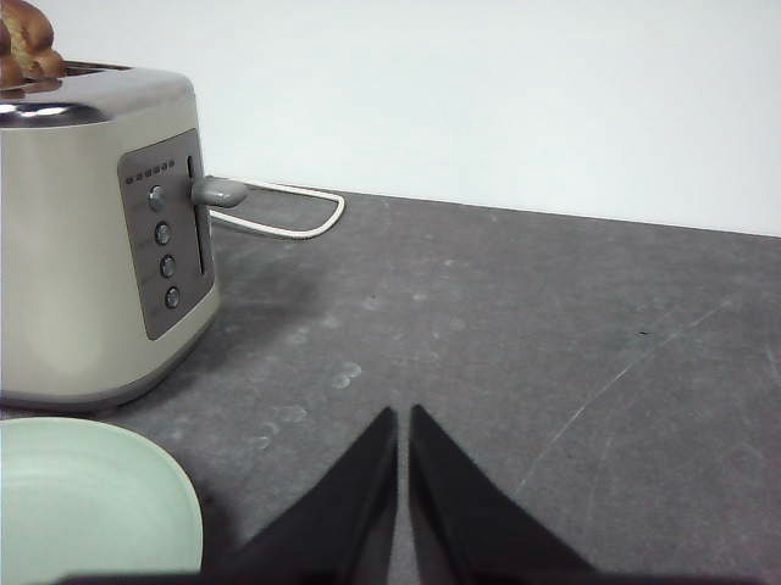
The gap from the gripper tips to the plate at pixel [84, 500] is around 23.0 centimetres.
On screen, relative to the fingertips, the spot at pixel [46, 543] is lower.
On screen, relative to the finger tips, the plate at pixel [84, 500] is lower.
